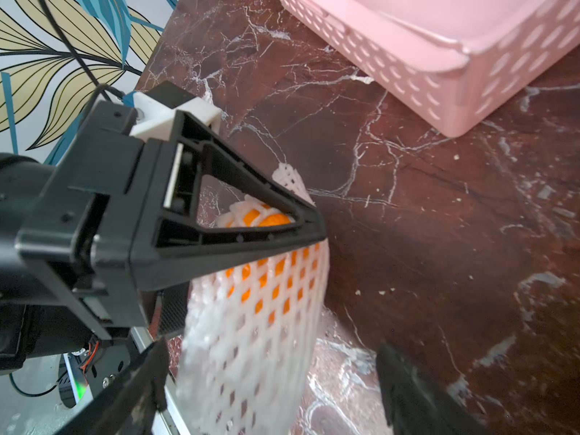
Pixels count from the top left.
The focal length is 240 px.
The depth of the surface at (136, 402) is 72 millimeters.
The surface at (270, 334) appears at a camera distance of 115 millimeters.
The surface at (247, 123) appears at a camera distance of 262 millimeters.
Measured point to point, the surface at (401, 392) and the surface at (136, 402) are 83 millimeters apart.
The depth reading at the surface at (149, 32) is 466 millimeters.
